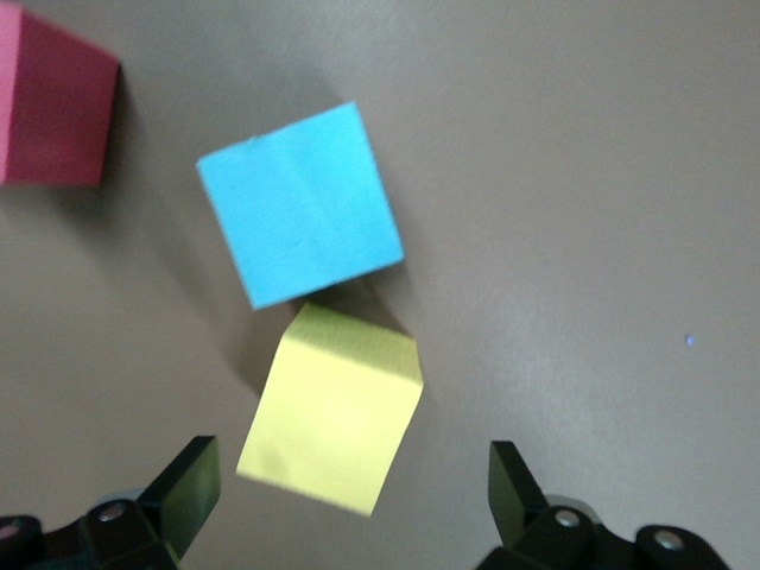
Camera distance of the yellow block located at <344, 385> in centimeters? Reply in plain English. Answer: The yellow block located at <344, 385> sits about 17.9 centimetres away.
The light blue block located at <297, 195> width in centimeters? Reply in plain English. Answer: About 6.0 centimetres.
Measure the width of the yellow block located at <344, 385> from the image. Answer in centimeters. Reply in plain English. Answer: The yellow block located at <344, 385>: about 5.7 centimetres.
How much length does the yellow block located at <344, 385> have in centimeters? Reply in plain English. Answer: It's 8.1 centimetres long.
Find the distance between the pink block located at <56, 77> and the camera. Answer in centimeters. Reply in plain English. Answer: Roughly 17.8 centimetres.
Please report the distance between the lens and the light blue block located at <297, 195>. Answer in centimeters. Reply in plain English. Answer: The depth is 16.6 centimetres.
